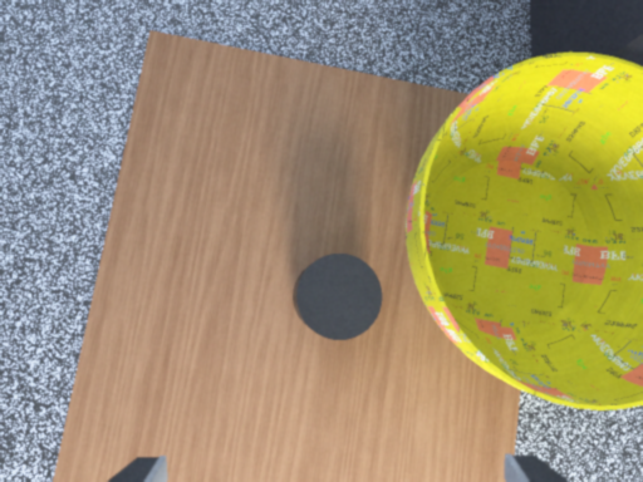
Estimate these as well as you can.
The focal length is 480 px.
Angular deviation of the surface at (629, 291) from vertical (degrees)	31 deg
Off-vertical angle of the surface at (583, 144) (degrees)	31 deg
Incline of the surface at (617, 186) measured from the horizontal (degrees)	58 deg
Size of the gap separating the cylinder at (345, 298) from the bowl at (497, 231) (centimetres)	2 cm
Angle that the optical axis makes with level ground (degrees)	81 deg
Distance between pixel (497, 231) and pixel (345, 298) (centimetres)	12 cm
